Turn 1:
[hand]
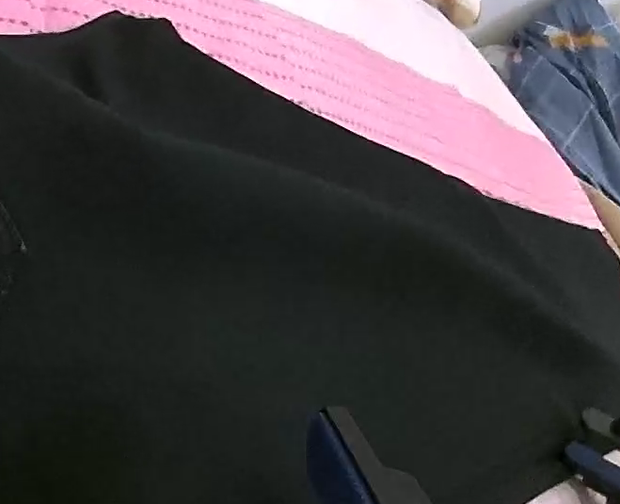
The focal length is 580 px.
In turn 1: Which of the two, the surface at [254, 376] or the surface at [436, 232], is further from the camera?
the surface at [436, 232]
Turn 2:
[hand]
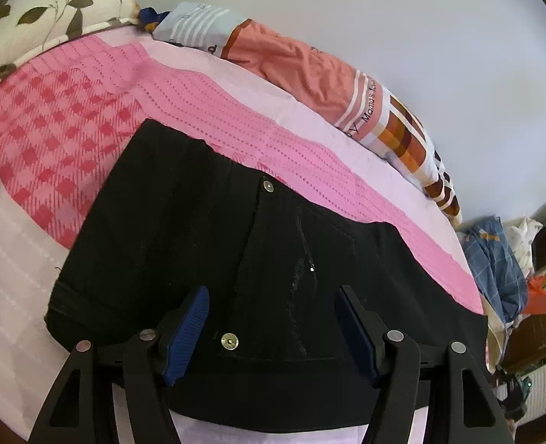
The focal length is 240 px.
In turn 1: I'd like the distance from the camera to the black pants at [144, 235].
about 0.176 m
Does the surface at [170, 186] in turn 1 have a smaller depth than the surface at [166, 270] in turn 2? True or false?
false
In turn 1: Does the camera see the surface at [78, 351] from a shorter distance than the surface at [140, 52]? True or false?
true
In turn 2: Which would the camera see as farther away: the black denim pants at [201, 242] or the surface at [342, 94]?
the surface at [342, 94]
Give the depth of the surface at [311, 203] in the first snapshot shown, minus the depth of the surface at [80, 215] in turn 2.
0.109 m
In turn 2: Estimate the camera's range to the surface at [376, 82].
about 0.465 m
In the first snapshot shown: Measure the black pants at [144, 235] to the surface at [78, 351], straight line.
about 0.046 m
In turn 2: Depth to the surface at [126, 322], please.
about 0.088 m
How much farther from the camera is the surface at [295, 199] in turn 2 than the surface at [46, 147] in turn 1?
0.035 m
